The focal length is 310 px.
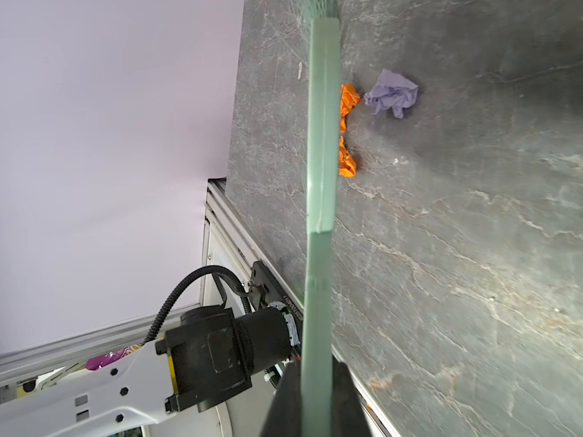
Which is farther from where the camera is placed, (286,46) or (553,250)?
(286,46)

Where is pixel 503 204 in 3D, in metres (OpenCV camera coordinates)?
(0.128, -0.008, 0.179)

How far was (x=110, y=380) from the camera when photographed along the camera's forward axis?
11.02 inches

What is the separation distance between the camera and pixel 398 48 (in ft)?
0.746

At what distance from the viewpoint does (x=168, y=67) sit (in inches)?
19.32

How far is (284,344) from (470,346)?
216 millimetres

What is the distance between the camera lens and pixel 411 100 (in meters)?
0.219

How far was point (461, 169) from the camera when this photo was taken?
0.650ft

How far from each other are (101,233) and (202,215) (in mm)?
173

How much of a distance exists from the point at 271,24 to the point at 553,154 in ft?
1.092

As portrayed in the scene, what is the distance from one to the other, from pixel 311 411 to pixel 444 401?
20.8 cm

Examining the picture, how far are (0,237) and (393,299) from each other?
566mm

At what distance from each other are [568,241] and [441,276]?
80mm

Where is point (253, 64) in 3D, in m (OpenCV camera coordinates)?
(-0.050, -0.197, 0.422)

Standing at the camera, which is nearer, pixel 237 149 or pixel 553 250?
pixel 553 250

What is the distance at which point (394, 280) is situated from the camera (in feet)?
0.844

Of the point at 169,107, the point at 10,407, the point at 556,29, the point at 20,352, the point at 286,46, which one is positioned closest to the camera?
the point at 556,29

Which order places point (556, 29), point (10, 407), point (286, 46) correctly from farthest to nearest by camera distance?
point (286, 46) > point (10, 407) > point (556, 29)

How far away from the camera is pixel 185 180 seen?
596 mm

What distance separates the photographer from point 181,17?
0.466m

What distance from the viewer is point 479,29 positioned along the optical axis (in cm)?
17.8

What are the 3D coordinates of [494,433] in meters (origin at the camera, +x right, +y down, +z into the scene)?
(0.133, 0.132, 0.201)
